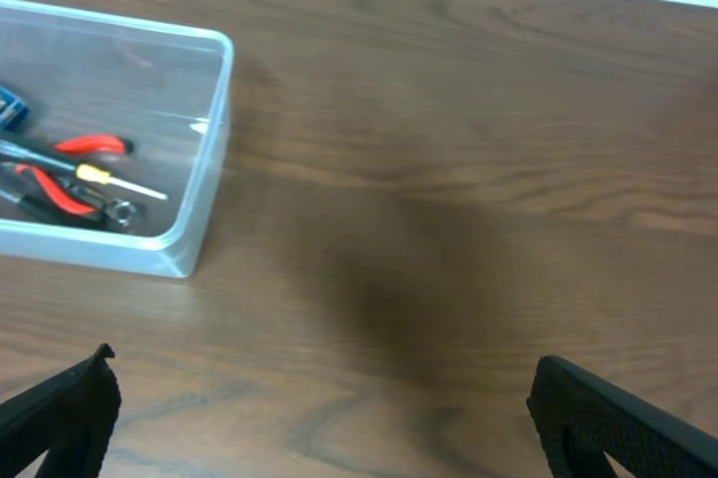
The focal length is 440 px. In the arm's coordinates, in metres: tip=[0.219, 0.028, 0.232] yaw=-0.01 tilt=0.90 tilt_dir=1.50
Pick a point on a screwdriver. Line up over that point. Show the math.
Screwdriver: pixel (16, 149)
Going straight down, the gripper lands at: (293, 435)
Offset right in the picture ≈ -0.237 m
Offset up in the picture ≈ 0.212 m
Picture right, in the arm's axes = (cos(yaw), sin(yaw)) = (cos(-0.01), sin(-0.01)) = (1.000, -0.010)
Picture up, in the arm's axes = (-sin(yaw), cos(yaw)) = (0.010, 1.000)
Move = offset right × picture right + offset up × picture up = -0.237 × (1.000, -0.010) + 0.212 × (0.010, 1.000) = (-0.235, 0.214) m
New position = tip + move = (0.219, 0.028) + (-0.235, 0.214) = (-0.016, 0.242) m
Length of the move = √((-0.235)² + 0.214²) = 0.318 m
Lined up before moving (within 0.02 m)? 0.318 ≥ 0.02, so no
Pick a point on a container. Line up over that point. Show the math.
Container: pixel (117, 75)
Going straight down, the gripper lands at: (293, 435)
Offset right in the picture ≈ -0.167 m
Offset up in the picture ≈ 0.287 m
Picture right, in the arm's axes = (cos(yaw), sin(yaw)) = (cos(-0.01), sin(-0.01)) = (1.000, -0.010)
Picture up, in the arm's axes = (-sin(yaw), cos(yaw)) = (0.010, 1.000)
Move = offset right × picture right + offset up × picture up = -0.167 × (1.000, -0.010) + 0.287 × (0.010, 1.000) = (-0.164, 0.289) m
New position = tip + move = (0.219, 0.028) + (-0.164, 0.289) = (0.055, 0.317) m
Length of the move = √((-0.164)² + 0.289²) = 0.332 m
Lined up before moving (within 0.02 m)? 0.332 ≥ 0.02, so no
